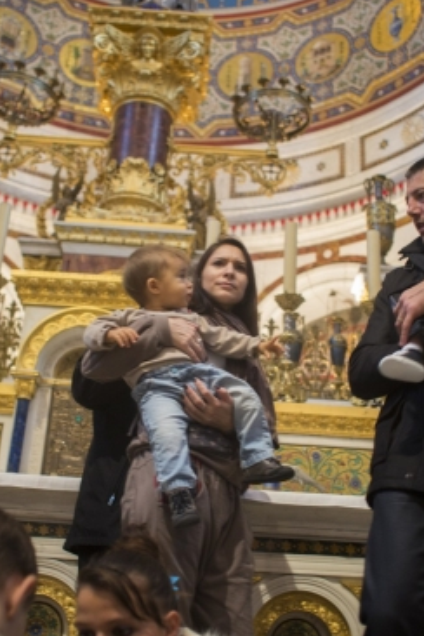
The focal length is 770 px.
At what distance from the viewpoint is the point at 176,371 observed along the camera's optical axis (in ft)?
6.11

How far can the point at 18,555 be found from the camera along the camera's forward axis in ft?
3.17

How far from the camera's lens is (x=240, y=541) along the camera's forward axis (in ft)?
5.80

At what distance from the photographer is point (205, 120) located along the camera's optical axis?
1147 centimetres

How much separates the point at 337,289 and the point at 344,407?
6.34 meters

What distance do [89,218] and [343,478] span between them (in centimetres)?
220

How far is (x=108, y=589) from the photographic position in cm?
122

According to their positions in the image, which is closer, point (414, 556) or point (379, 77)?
point (414, 556)

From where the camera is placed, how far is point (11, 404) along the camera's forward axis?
362 centimetres

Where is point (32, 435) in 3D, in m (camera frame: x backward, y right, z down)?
(-3.51, -0.82, 0.54)

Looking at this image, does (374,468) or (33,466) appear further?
(33,466)

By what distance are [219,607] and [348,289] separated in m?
8.45

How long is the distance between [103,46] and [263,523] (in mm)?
4112

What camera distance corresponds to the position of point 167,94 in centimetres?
552

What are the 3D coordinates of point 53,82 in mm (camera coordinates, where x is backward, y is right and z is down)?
(-5634, -1159, -1716)

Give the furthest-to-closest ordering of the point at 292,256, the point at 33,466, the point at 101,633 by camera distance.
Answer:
the point at 292,256 > the point at 33,466 > the point at 101,633

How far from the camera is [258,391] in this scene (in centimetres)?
202

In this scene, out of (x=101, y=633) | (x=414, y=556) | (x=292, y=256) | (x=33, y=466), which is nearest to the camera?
(x=101, y=633)

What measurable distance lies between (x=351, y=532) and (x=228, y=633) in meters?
0.80

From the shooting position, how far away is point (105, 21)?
5.50 meters

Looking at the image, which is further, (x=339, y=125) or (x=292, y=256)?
(x=339, y=125)

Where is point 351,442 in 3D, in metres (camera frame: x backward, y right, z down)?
(-3.64, 0.66, 0.59)

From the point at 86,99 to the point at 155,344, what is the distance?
400 inches
